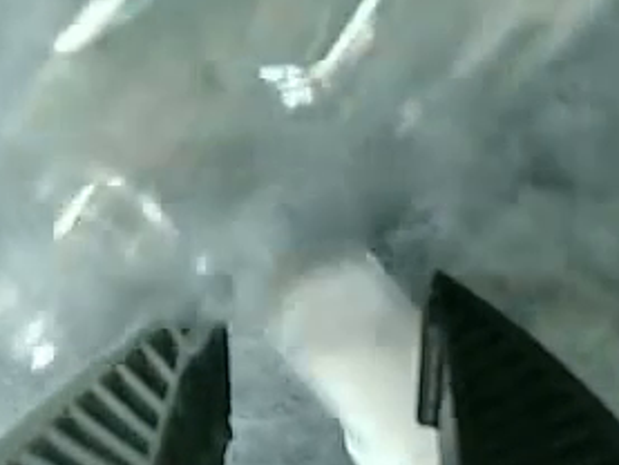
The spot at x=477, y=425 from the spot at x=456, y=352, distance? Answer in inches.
0.6 inches
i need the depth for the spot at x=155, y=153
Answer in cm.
13.5 centimeters
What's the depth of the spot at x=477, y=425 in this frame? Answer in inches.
4.2 inches
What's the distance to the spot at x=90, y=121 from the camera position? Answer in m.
0.132 meters
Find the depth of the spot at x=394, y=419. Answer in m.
0.144 meters
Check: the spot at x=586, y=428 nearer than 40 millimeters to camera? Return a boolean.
False
